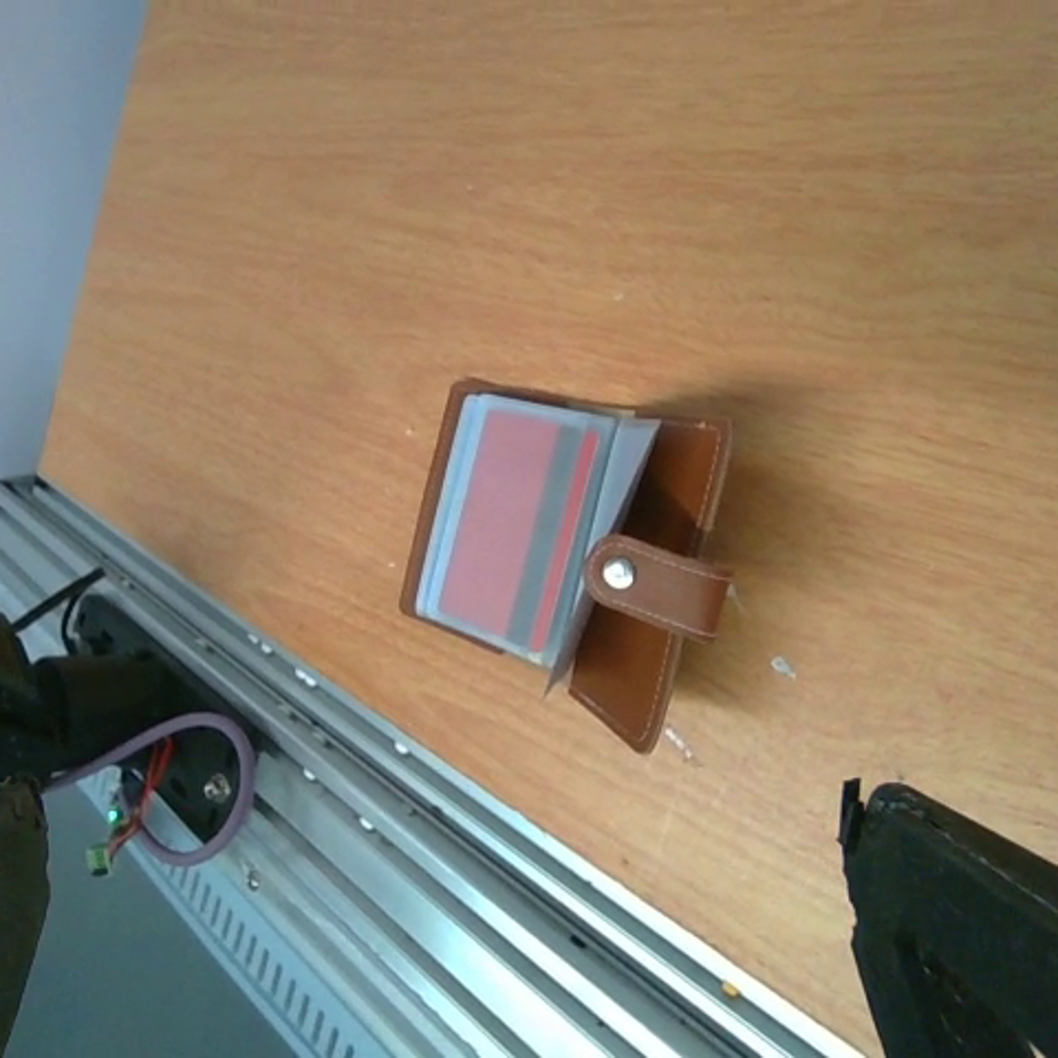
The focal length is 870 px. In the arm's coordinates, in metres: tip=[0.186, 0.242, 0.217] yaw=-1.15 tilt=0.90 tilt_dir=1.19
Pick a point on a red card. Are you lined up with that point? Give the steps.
Red card: pixel (510, 521)
Where the gripper would land, going straight down: (920, 722)
Offset right in the picture ≈ -0.136 m
Offset up in the picture ≈ 0.070 m
Picture right, in the arm's axes = (cos(yaw), sin(yaw)) = (cos(-1.15), sin(-1.15)) = (0.408, -0.913)
Picture up, in the arm's axes = (-sin(yaw), cos(yaw)) = (0.913, 0.408)
Move = offset right · picture right + offset up · picture up = -0.136 · (0.408, -0.913) + 0.070 · (0.913, 0.408) = (0.008, 0.153) m
Goal = tip + move = (0.186, 0.242) + (0.008, 0.153) = (0.194, 0.395) m
Length of the move = √(0.008² + 0.153²) = 0.153 m
Lined up (within 0.02 m)? 0.153 ≥ 0.02, so no
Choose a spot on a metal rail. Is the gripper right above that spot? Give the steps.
Metal rail: pixel (400, 772)
Where the gripper would land, going straight down: (920, 722)
Offset right in the picture ≈ -0.214 m
Offset up in the picture ≈ -0.033 m
Picture right, in the arm's axes = (cos(yaw), sin(yaw)) = (cos(-1.15), sin(-1.15)) = (0.408, -0.913)
Picture up, in the arm's axes = (-sin(yaw), cos(yaw)) = (0.913, 0.408)
Move = offset right · picture right + offset up · picture up = -0.214 · (0.408, -0.913) + (-0.033) · (0.913, 0.408) = (-0.117, 0.182) m
Goal = tip + move = (0.186, 0.242) + (-0.117, 0.182) = (0.069, 0.424) m
Length of the move = √((-0.117)² + 0.182²) = 0.216 m
Lined up (within 0.02 m)? 0.216 ≥ 0.02, so no
